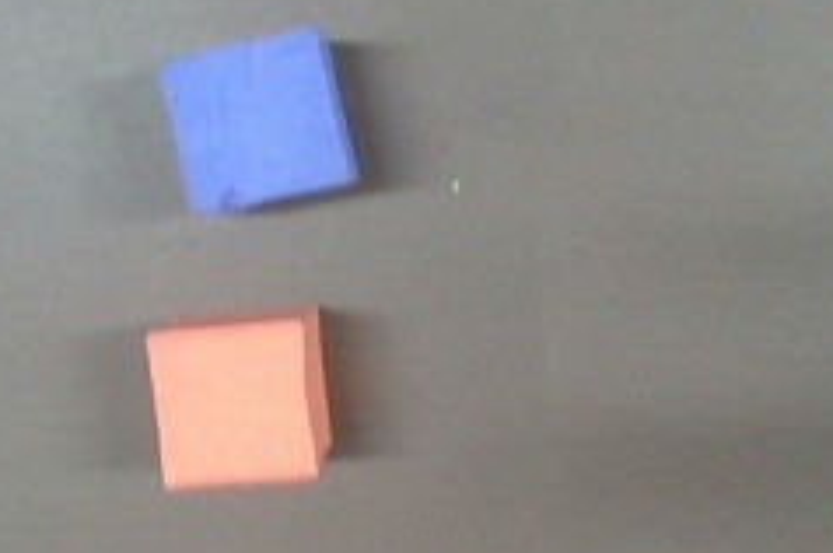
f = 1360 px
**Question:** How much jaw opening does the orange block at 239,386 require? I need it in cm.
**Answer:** 6.5

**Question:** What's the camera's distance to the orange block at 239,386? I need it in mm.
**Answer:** 511

